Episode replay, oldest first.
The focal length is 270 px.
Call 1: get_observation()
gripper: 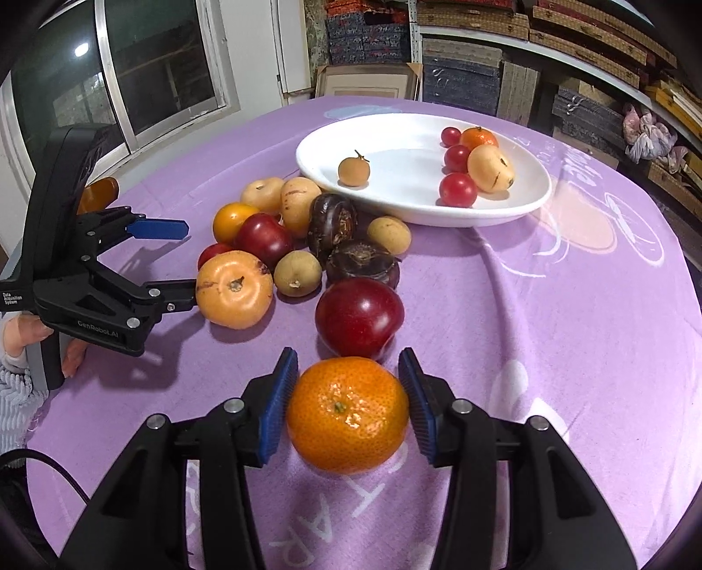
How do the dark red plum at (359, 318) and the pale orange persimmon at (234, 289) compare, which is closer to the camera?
The dark red plum is nearer.
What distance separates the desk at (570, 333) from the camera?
That's 12.9 centimeters.
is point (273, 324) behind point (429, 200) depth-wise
No.
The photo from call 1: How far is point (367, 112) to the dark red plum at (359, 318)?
Roughly 51.5 centimeters.
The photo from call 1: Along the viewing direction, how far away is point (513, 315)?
About 13.0 centimeters from the camera.
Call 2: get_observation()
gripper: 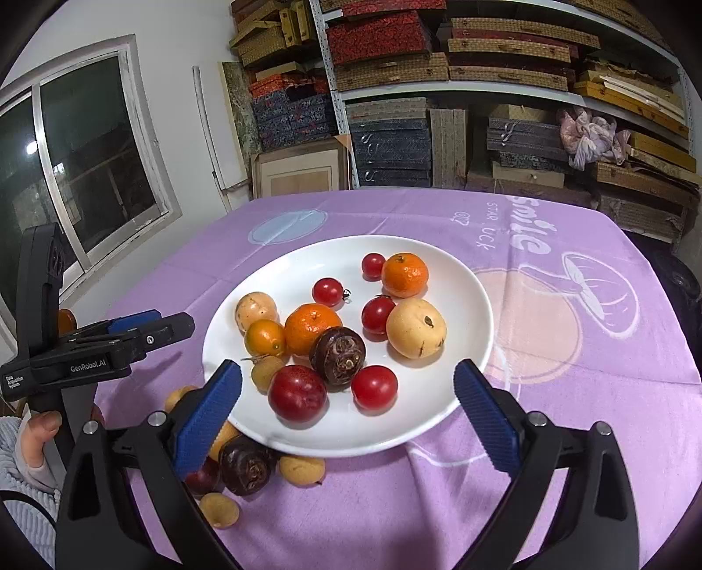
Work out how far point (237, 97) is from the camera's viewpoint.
Point (237, 97) sits about 124.6 centimeters away.
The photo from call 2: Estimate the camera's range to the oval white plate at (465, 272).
That's 24.0 centimeters.
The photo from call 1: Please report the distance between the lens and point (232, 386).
Approximately 13.2 centimeters.
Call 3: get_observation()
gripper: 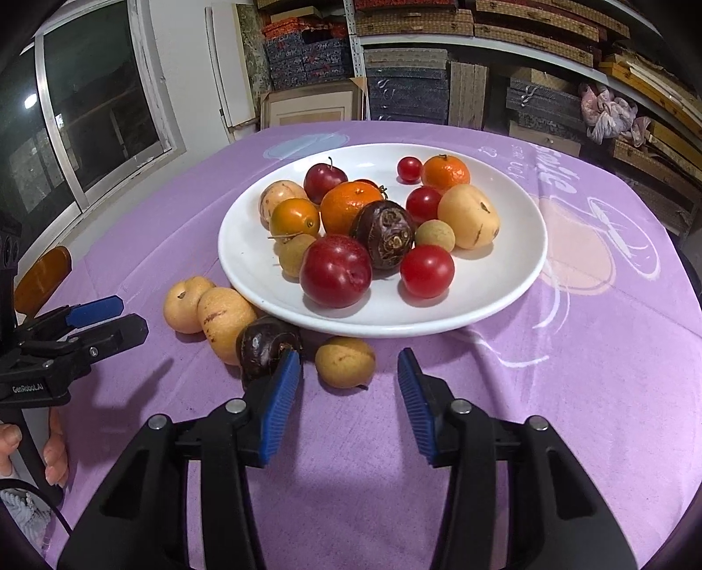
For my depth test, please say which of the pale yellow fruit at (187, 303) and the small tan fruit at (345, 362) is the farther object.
The pale yellow fruit is the farther one.
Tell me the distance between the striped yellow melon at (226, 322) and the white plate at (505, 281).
About 15.7 centimeters, straight-line.
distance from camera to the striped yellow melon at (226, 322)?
12.5 centimeters or so.
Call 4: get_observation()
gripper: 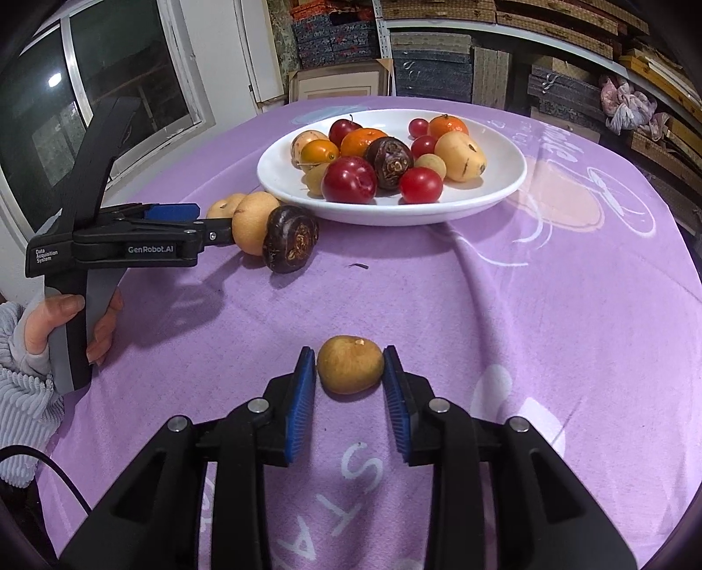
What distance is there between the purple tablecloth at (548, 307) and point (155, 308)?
roughly 28.8 centimeters
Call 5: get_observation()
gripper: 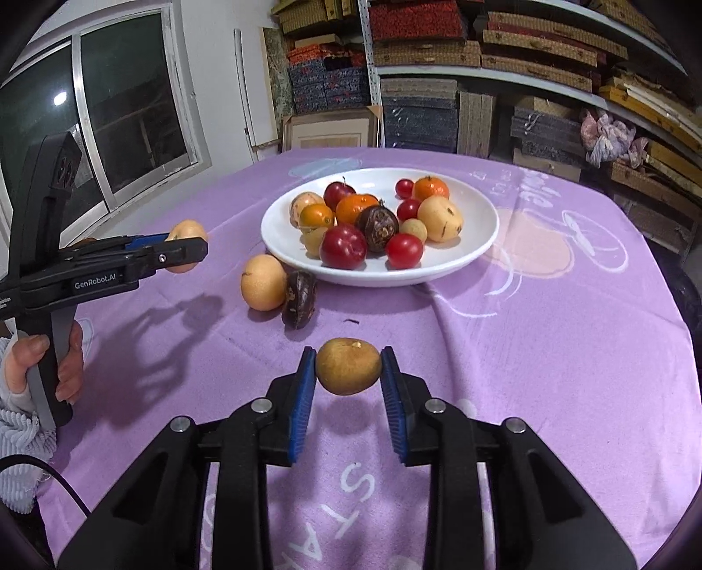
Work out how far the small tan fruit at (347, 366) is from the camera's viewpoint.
The camera is 10.7 centimeters from the small tan fruit at (347, 366).
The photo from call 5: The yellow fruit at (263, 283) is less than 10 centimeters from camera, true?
No.
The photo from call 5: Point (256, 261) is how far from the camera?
I'd estimate 20.9 centimeters.
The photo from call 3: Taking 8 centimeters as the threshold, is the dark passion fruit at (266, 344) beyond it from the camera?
Yes.
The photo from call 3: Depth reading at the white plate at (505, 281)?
About 14.1 centimeters from the camera.
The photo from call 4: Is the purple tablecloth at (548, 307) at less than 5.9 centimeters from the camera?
No.
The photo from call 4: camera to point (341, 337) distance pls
It's roughly 11.7 centimeters from the lens.
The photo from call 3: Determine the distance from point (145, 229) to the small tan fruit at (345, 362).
Just about 38.4 centimeters.
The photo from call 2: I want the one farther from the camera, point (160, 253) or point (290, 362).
I'd go with point (160, 253).
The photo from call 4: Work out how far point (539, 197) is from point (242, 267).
I'd say 28.1 centimeters.
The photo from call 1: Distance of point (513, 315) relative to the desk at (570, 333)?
Around 5.5 centimeters.
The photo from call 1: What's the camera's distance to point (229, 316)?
13.8 centimeters.
